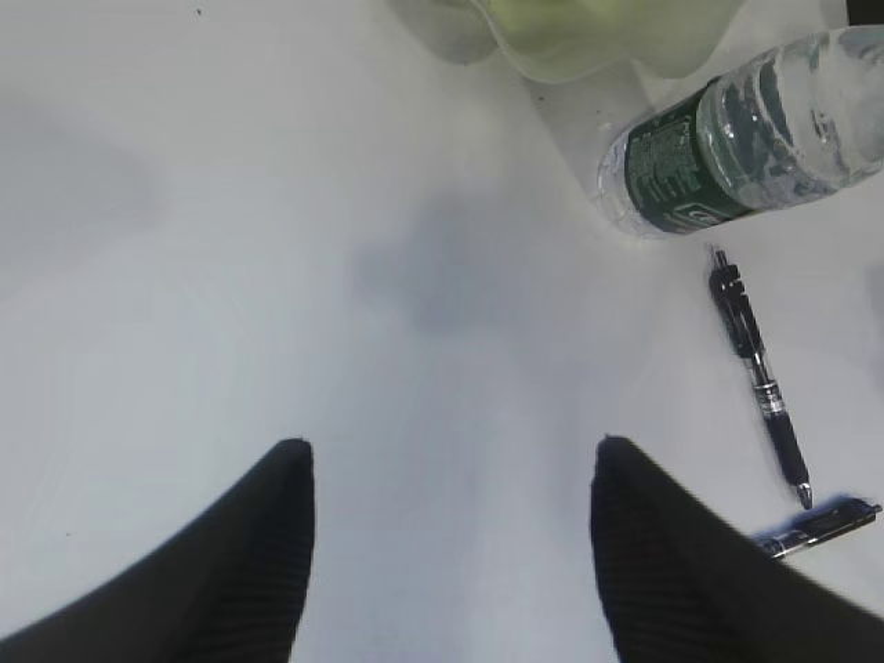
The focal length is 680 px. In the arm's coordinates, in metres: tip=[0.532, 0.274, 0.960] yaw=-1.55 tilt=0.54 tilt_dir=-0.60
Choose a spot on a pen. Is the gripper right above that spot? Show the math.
Pen: at (728, 293)
Spot straight below the gripper: (309, 408)
Offset right in the picture ≈ 0.218 m
Offset up in the picture ≈ 0.057 m
Picture right, in the arm's axes = (cos(yaw), sin(yaw)) = (cos(-1.55), sin(-1.55)) = (0.021, -1.000)
Picture up, in the arm's axes = (-sin(yaw), cos(yaw)) = (1.000, 0.021)
Move = offset right × picture right + offset up × picture up = 0.218 × (0.021, -1.000) + 0.057 × (1.000, 0.021) = (0.062, -0.217) m
Target = tip + move = (0.532, 0.274) + (0.062, -0.217) = (0.594, 0.057) m
Length of the move = √(0.062² + (-0.217)²) = 0.226 m
Lined up (within 0.02 m)? 0.226 ≥ 0.02, so no
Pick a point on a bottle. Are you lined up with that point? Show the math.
Bottle: at (783, 131)
Spot straight below the gripper: (309, 408)
Offset right in the picture ≈ 0.151 m
Offset up in the picture ≈ 0.105 m
Picture right, in the arm's axes = (cos(yaw), sin(yaw)) = (cos(-1.55), sin(-1.55)) = (0.021, -1.000)
Picture up, in the arm's axes = (-sin(yaw), cos(yaw)) = (1.000, 0.021)
Move = offset right × picture right + offset up × picture up = 0.151 × (0.021, -1.000) + 0.105 × (1.000, 0.021) = (0.108, -0.149) m
Target = tip + move = (0.532, 0.274) + (0.108, -0.149) = (0.640, 0.125) m
Length of the move = √(0.108² + (-0.149)²) = 0.184 m
Lined up (within 0.02 m)? 0.184 ≥ 0.02, so no
